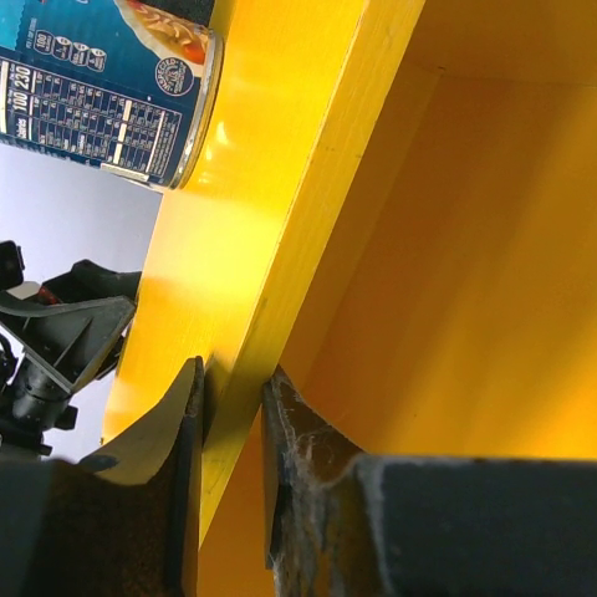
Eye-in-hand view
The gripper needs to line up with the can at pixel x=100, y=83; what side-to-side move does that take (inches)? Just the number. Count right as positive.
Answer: -2.4
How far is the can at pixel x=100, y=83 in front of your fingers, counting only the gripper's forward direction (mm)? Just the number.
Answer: 133
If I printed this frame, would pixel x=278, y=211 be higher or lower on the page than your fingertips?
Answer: higher
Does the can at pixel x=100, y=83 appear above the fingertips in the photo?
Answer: yes
